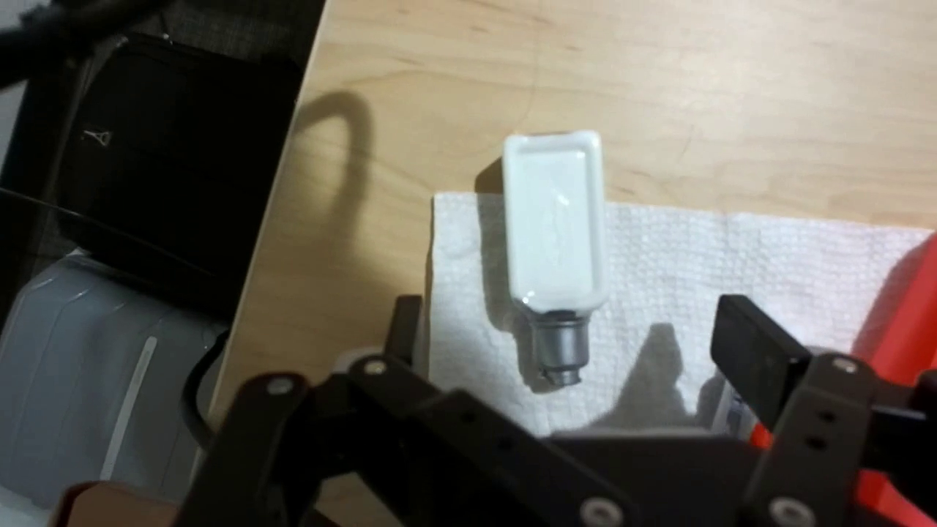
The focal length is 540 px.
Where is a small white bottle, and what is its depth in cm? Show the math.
Position in the image: (556, 226)
Endpoints: (550, 134), (562, 386)
Size in pixels = sqrt((562 - 550)^2 + (386 - 134)^2) = 252 px
Physical size ≈ 8.0 cm
Depth = focal length * physical size / size in pixels = 540 * 8.0 / 252 = 17.1 cm
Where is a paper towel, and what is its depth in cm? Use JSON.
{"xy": [665, 271], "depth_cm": 18.5}
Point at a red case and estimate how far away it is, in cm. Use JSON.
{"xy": [912, 337], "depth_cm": 16.5}
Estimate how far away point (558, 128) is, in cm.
19.0
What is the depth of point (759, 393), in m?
0.136
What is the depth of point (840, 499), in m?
0.072
